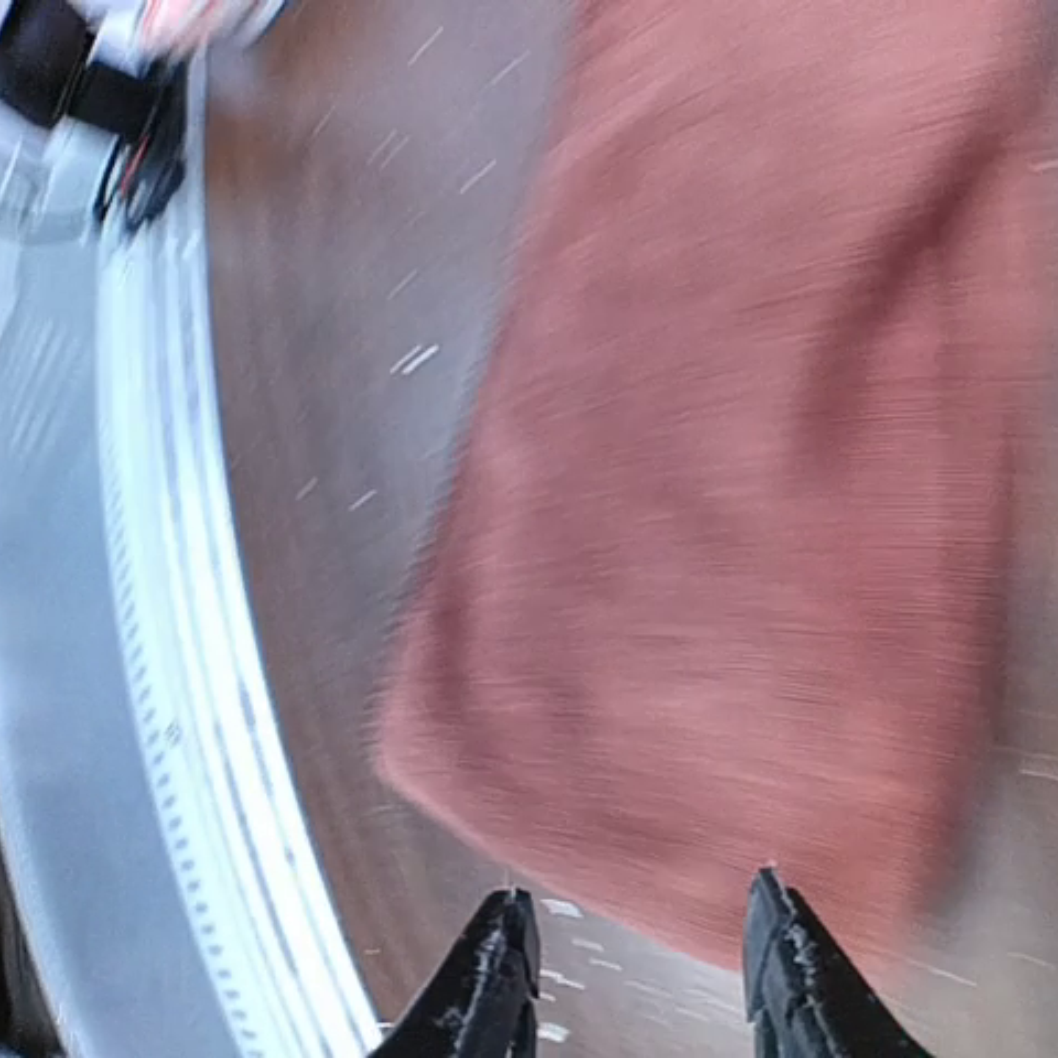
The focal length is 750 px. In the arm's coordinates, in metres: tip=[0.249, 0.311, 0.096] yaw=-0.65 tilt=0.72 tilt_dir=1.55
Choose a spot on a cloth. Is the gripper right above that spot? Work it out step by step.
Cloth: at (695, 651)
Where the gripper would land: (799, 803)
Error right in the picture ≈ -0.025 m
Error up in the picture ≈ 0.036 m
Picture right, in the arm's axes = (cos(yaw), sin(yaw)) = (cos(-0.65), sin(-0.65)) = (0.796, -0.605)
Picture up, in the arm's axes = (-sin(yaw), cos(yaw)) = (0.605, 0.796)
Move = error right × picture right + error up × picture up = -0.025 × (0.796, -0.605) + 0.036 × (0.605, 0.796) = (0.002, 0.044) m
New position = tip + move = (0.249, 0.311) + (0.002, 0.044) = (0.251, 0.355) m
Distance to move = √(0.002² + 0.044²) = 0.044 m
Lined up (within 0.02 m)? 0.044 ≥ 0.02, so no
